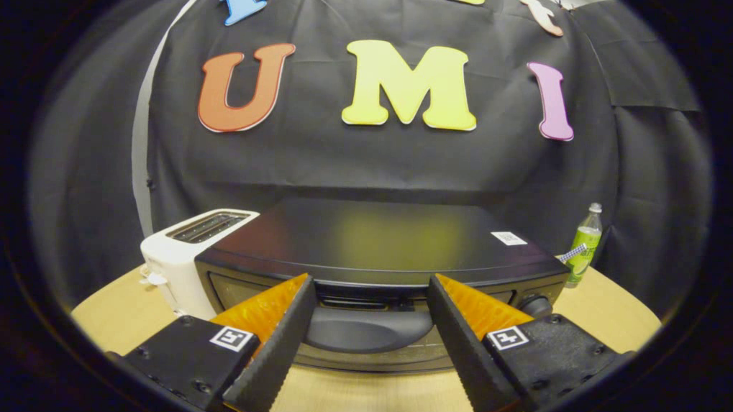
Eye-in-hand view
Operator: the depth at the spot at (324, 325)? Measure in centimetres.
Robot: 12.3
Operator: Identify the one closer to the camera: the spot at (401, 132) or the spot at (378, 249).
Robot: spot at (378, 249)
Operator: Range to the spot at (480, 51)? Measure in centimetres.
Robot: 49.7
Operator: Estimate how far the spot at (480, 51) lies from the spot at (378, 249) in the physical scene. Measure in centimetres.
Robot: 72.8
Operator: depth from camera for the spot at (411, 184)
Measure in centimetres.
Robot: 53.4
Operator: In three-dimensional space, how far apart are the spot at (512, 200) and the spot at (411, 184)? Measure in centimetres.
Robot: 29.1
